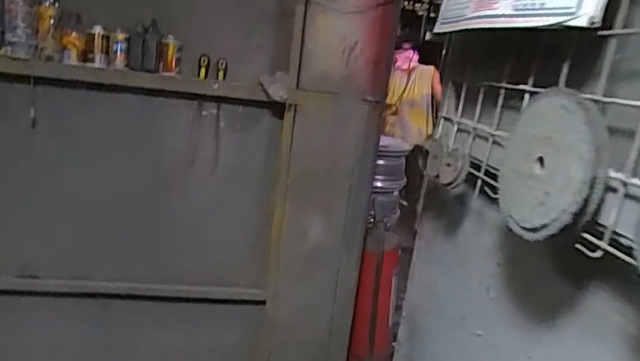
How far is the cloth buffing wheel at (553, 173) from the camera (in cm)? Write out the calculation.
Edges: (552, 87), (551, 235)
Physical size ≈ 13.5 cm
Apparent size = √((552 − 551)² + (235 − 87)²) = 148 px
Focal length ≈ 470 px
Distance = focal length × physical size / apparent size = 470 × 13.5 / 148 = 42.9 cm
